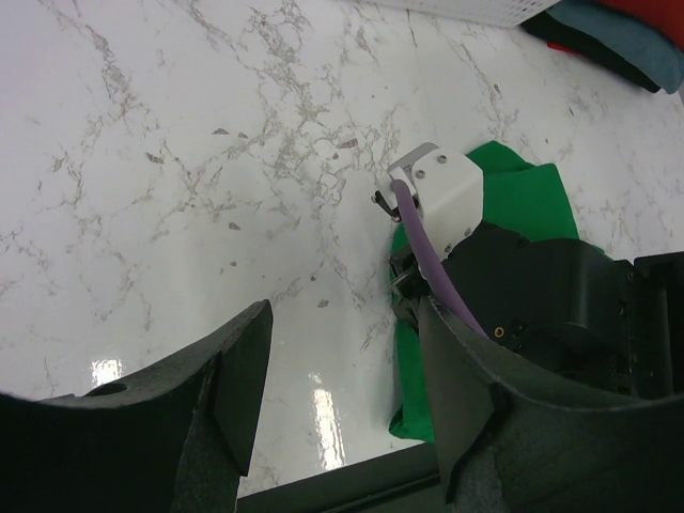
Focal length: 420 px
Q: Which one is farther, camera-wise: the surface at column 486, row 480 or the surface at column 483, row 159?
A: the surface at column 483, row 159
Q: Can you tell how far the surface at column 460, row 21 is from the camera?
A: 53.9 centimetres
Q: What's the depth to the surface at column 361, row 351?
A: 38.1 centimetres
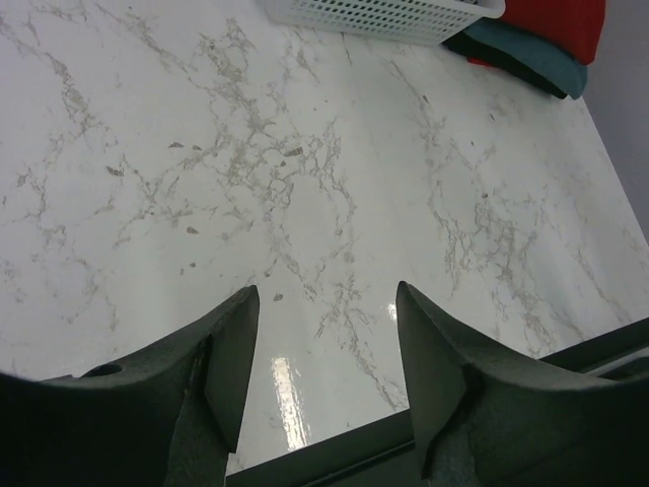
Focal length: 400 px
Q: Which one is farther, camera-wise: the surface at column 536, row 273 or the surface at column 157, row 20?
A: the surface at column 536, row 273
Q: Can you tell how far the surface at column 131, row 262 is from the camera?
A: 34.7 centimetres
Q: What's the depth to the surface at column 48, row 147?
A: 34.8 centimetres
